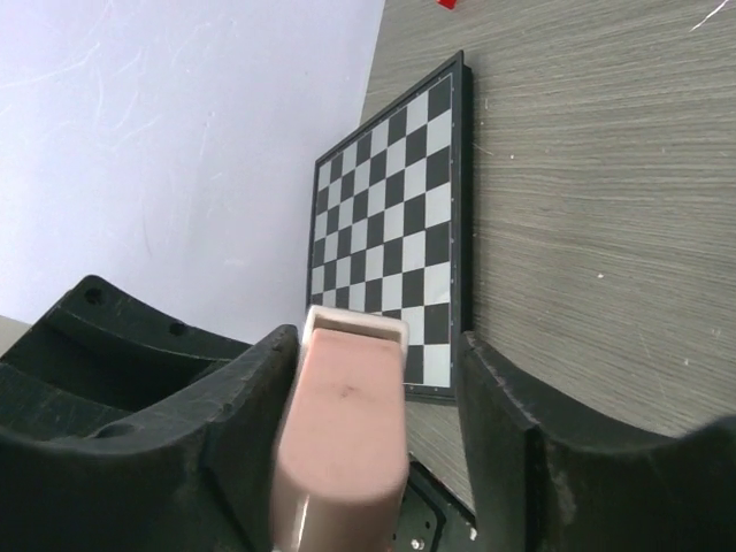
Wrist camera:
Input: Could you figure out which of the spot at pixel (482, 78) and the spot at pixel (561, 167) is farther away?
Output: The spot at pixel (482, 78).
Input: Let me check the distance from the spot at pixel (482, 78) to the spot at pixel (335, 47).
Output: 30.8 cm.
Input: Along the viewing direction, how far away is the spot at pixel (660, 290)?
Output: 28.7 cm.
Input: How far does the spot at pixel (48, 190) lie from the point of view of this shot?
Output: 57.6 cm.
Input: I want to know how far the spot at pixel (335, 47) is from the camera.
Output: 68.5 cm.
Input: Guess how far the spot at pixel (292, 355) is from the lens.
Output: 14.1 cm.
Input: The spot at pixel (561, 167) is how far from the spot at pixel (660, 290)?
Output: 11.9 cm.
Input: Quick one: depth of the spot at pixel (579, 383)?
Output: 32.8 cm.
